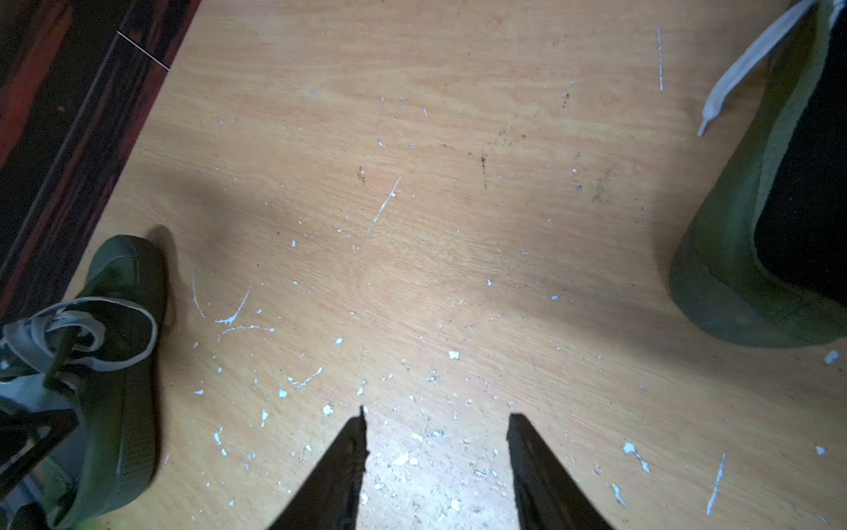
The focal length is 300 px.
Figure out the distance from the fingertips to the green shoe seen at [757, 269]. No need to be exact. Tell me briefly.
Something like 16 centimeters.
